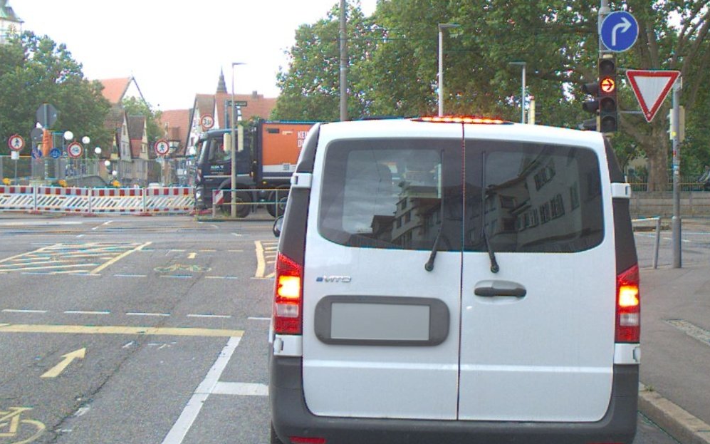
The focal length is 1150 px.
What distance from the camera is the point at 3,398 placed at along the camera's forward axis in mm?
8488

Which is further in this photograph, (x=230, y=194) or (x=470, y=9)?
(x=470, y=9)

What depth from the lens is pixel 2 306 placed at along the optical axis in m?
13.8

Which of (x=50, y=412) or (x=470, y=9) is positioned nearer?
(x=50, y=412)

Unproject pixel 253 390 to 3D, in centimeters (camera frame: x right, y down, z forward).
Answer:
(-78, 123, 892)

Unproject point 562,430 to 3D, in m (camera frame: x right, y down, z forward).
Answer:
(0.97, 0.92, 5.35)

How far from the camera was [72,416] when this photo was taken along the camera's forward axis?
25.7 ft

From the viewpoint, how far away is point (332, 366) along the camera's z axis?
545 cm

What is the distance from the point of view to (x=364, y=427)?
537 cm

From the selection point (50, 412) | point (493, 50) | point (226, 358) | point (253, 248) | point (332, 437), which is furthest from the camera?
point (493, 50)

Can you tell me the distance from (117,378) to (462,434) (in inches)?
182

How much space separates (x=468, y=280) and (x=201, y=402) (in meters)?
3.54

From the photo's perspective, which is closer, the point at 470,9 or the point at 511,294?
the point at 511,294

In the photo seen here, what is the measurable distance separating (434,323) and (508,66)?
122 feet

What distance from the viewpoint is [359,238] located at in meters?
5.41

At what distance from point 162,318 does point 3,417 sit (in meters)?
5.31

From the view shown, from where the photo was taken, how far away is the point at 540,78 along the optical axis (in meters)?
48.6

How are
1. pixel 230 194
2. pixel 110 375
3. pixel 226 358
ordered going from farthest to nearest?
pixel 230 194, pixel 226 358, pixel 110 375

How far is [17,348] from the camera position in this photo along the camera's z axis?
1071cm

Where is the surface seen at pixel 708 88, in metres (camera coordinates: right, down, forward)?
(15.64, -5.61, 50.28)

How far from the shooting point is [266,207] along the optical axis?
1654 inches

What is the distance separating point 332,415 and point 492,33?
38002 millimetres

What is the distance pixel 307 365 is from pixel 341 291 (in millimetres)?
369
